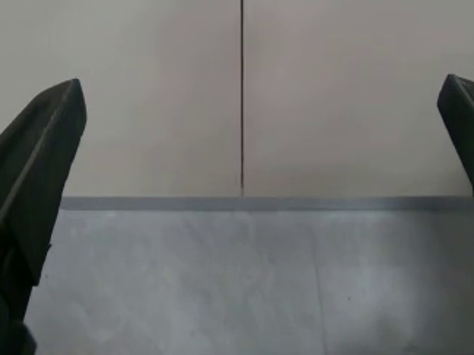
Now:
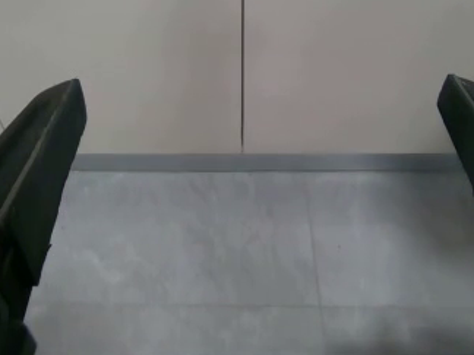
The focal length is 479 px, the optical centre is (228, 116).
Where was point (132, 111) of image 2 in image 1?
[120, 155]
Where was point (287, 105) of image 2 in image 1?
[292, 148]
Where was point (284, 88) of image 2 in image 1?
[288, 131]
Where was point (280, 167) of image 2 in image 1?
[283, 206]
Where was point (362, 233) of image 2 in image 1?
[373, 282]
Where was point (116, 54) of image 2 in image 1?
[101, 97]
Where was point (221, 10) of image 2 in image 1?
[218, 51]
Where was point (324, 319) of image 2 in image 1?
out of view
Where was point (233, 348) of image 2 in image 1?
out of view
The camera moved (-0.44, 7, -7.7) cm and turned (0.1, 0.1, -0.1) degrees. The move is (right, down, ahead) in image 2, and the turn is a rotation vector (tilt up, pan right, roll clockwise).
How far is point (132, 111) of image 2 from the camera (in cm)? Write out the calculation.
In image 1: (120, 155)
Lens distortion: small
Without the rotation = (120, 155) rotated by (-0.1, -0.1, 0.1) degrees = (119, 156)
Shift in y = 156 - 111 = 45 px
Pixels from centre = 156 - 116 = 40 px
Depth = (focal length * move down - pixels from centre * move ahead) / shift = (479 * 7 - 40 * (-7.7)) / 45 = (3353 - (-308)) / 45 = 3661 / 45 = 81.4 cm
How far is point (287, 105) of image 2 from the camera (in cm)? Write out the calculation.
In image 1: (292, 148)
Lens distortion: small
Without the rotation = (292, 148) rotated by (-0.1, -0.1, 0.1) degrees = (291, 149)
Shift in y = 149 - 105 = 44 px
Pixels from centre = 149 - 116 = 33 px
Depth = (focal length * move down - pixels from centre * move ahead) / shift = (479 * 7 - 33 * (-7.7)) / 44 = (3353 - (-254.1)) / 44 = 3607.1 / 44 = 82.0 cm
